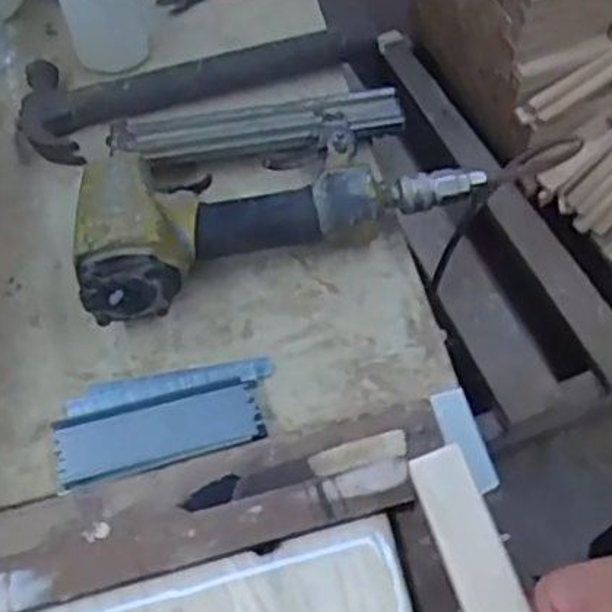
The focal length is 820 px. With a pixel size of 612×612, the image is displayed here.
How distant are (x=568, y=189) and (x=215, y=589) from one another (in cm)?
99.1

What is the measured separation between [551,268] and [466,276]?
151 mm

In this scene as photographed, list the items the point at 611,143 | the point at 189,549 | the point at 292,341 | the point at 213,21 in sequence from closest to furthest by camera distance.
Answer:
1. the point at 189,549
2. the point at 292,341
3. the point at 213,21
4. the point at 611,143

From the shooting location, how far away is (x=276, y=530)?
43.5 centimetres

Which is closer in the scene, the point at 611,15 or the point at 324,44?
the point at 324,44

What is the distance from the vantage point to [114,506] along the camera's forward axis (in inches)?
18.27

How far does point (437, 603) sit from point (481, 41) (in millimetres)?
1068

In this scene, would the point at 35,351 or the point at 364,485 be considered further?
the point at 35,351

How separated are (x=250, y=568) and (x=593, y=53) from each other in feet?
3.36

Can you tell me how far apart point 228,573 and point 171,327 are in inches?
6.73

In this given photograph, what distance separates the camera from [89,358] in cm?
52.5

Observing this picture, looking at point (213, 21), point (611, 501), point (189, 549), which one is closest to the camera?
point (189, 549)

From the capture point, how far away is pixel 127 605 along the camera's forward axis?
42.5 cm

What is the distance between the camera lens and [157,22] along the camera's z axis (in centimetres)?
67.2

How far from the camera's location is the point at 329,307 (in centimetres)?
52.9

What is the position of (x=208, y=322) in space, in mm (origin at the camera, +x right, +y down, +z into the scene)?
(-64, 10, 534)

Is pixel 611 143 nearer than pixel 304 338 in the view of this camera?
No

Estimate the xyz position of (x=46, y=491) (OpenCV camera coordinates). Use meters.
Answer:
(-0.150, 0.107, 0.478)

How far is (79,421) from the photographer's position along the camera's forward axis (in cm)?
48.6

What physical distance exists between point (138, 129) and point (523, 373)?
0.73m

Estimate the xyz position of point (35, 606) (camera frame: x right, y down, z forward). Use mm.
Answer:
(-138, 154, 425)

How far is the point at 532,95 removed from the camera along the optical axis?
1.22 meters

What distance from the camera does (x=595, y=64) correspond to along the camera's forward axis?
120.2 centimetres
